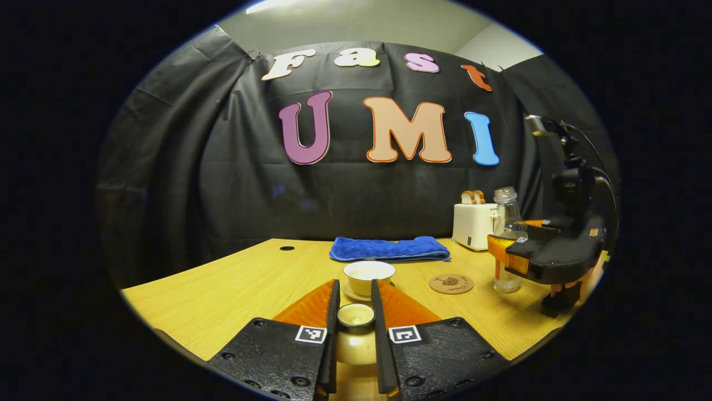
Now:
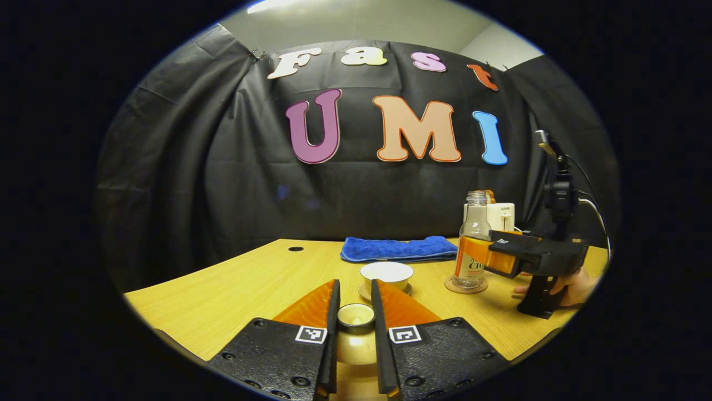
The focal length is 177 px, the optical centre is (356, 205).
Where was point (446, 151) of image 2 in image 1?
[436, 152]
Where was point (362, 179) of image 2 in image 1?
[352, 180]
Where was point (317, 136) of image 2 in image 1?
[309, 137]
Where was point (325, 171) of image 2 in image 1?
[316, 172]
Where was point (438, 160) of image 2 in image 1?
[428, 160]
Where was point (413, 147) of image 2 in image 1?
[403, 148]
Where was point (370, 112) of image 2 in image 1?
[361, 114]
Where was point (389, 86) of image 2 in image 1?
[381, 87]
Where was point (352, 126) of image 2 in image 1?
[343, 127]
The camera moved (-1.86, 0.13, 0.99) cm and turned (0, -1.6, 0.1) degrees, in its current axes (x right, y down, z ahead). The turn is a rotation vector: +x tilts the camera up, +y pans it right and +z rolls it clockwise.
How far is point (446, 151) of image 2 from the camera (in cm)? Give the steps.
Match in image 1: (436, 152)
Lens distortion: too large to triangulate
Depth by eye: about 59.2 cm
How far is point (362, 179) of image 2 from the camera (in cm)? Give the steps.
Match in image 1: (352, 180)
Lens distortion: small
Without the rotation = (352, 180) rotated by (0, 1.6, -0.1) degrees = (357, 180)
Shift in x = 357 - 362 = -5 px, too small to triangulate
Depth by eye: about 63.3 cm
